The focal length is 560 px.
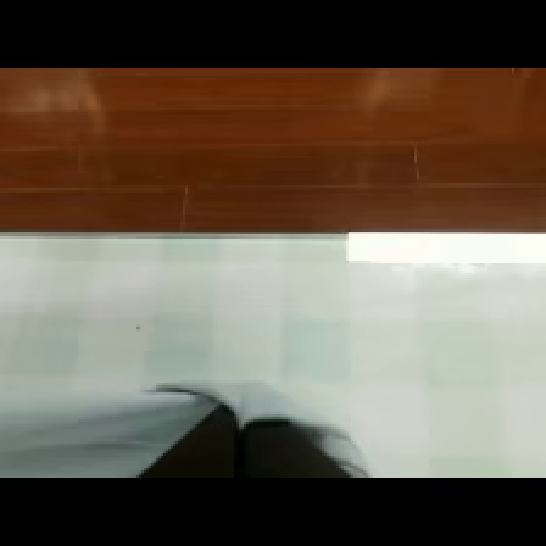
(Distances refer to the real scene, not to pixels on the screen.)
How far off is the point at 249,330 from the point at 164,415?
73 mm

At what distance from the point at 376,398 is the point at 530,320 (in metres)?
0.11

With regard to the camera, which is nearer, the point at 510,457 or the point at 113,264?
the point at 510,457

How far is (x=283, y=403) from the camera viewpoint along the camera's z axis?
0.32 metres

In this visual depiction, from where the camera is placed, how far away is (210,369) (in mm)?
330

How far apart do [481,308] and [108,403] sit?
9.10 inches

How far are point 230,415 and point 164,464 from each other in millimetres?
41

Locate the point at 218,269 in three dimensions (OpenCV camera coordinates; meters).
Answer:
(-0.012, -0.023, 0.365)

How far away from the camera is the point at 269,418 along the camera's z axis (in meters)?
0.17

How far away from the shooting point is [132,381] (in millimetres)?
328

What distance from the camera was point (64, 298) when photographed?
35.9cm

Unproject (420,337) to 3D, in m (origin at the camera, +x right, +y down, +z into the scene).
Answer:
(0.110, 0.020, 0.335)

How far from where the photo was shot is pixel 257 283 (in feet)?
1.17

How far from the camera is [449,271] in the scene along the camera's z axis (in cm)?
35.6

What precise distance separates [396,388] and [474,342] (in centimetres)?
5.7

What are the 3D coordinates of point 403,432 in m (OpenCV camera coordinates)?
(0.092, 0.071, 0.309)

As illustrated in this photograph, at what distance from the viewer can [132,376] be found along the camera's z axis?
1.081ft

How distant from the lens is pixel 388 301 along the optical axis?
34.8cm
